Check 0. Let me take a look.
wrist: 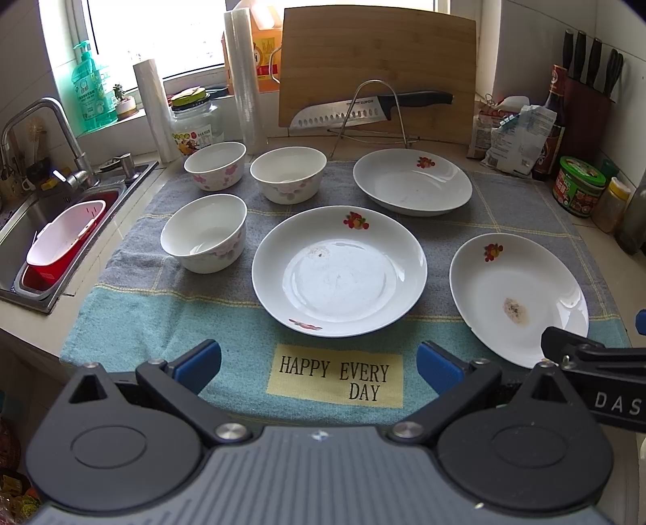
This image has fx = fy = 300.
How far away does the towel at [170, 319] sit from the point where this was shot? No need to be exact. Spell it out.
three hundred five millimetres
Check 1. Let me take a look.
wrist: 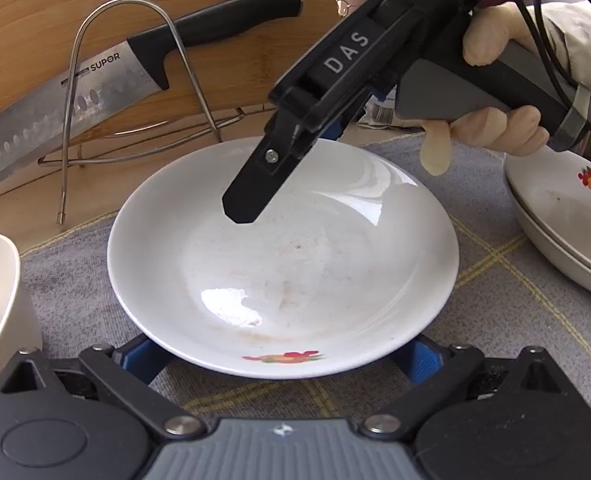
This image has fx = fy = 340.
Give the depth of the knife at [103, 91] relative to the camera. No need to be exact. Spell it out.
one hundred ninety-five millimetres
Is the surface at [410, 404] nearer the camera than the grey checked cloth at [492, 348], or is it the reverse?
the surface at [410, 404]
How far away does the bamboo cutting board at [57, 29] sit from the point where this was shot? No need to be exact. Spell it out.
one hundred sixty-nine millimetres
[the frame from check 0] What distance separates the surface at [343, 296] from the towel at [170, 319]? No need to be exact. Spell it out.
one hundred ninety-four millimetres
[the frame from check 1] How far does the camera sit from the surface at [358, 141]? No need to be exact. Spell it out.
three hundred fourteen millimetres
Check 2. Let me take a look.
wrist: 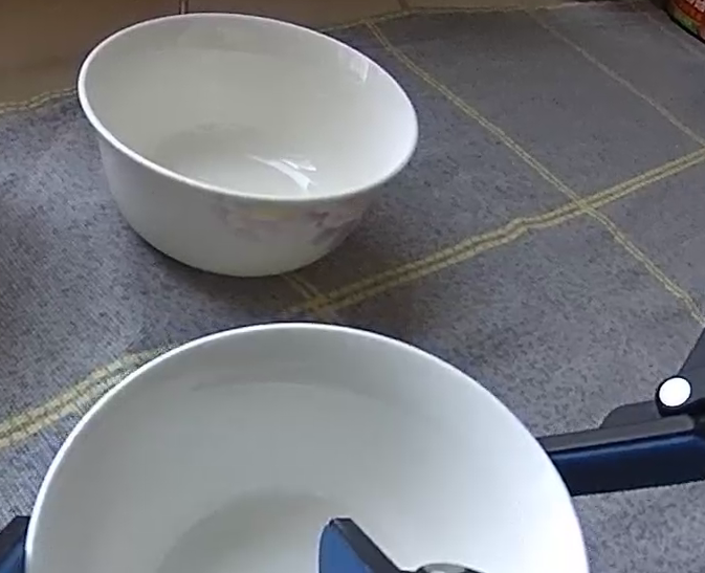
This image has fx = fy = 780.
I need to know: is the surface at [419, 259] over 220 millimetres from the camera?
yes
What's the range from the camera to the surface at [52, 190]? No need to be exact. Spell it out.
two hundred sixty-three millimetres
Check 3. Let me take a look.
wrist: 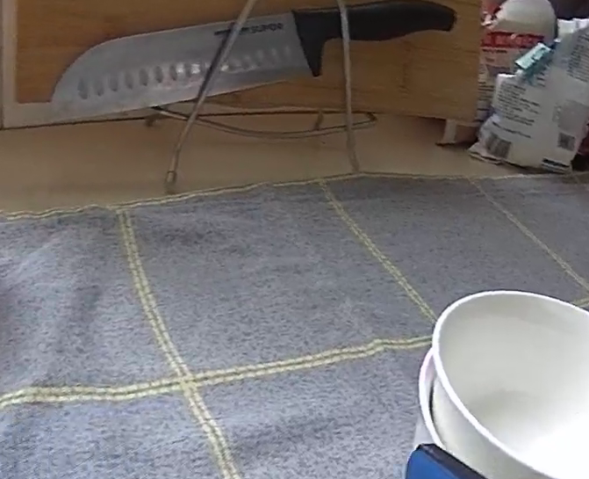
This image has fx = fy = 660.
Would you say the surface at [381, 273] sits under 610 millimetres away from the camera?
yes
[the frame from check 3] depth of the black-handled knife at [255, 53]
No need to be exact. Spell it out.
four hundred twenty-nine millimetres
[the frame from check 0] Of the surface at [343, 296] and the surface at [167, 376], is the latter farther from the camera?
no
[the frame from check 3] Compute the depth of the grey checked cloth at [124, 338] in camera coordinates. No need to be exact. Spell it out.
three hundred seven millimetres
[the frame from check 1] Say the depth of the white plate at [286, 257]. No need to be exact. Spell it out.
one hundred eighty millimetres
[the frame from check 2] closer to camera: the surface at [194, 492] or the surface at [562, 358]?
the surface at [194, 492]
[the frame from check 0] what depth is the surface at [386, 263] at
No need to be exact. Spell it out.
three hundred thirty-six millimetres
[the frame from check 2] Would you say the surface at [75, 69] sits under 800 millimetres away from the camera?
yes
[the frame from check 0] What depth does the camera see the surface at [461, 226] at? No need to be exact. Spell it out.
three hundred eighty-four millimetres
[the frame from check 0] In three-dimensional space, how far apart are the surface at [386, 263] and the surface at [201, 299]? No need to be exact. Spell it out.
two hundred fifteen millimetres
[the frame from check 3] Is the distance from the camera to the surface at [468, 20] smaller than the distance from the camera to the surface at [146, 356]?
no
